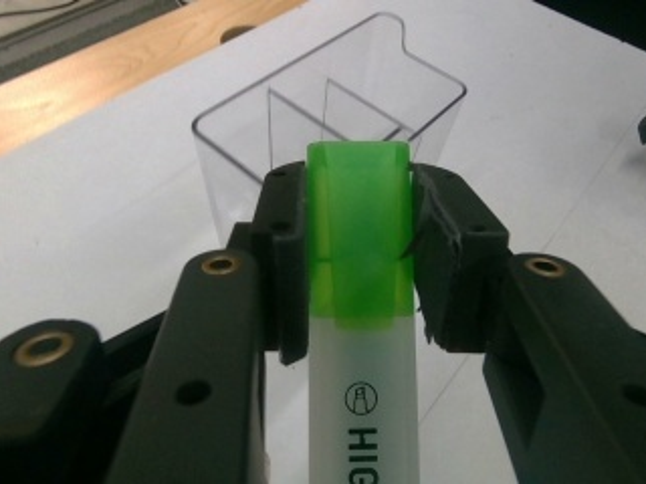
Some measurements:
depth at the spot at x=586, y=311	6.6cm
depth at the spot at x=433, y=224	8.7cm
depth at the spot at x=497, y=117	34.4cm
depth at the spot at x=420, y=390	21.8cm
depth at the spot at x=556, y=303	6.8cm
depth at the spot at x=196, y=267	7.7cm
depth reading for the spot at x=588, y=325	6.4cm
